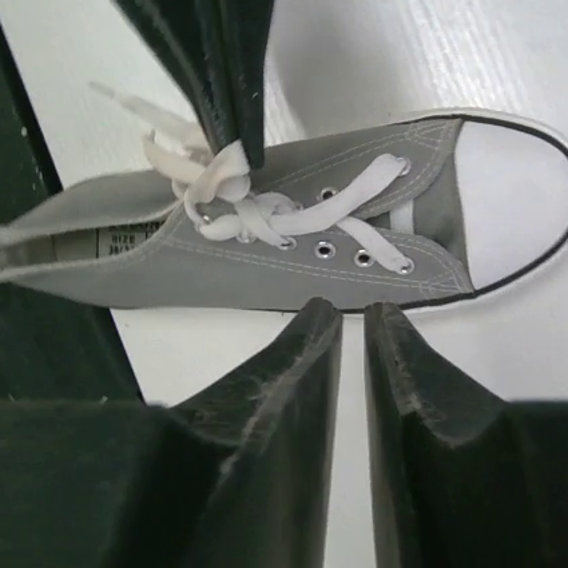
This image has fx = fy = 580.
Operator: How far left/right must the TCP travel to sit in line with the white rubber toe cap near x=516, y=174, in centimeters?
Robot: right 6.5
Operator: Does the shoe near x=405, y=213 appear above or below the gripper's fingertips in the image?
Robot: above
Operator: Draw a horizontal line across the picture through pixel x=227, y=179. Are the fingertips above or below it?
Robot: below
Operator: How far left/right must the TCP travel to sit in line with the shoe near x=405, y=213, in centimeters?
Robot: right 2.1
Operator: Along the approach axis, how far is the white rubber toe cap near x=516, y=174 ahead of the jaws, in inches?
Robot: 3.5
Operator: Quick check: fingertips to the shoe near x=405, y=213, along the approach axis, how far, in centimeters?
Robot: 8.1
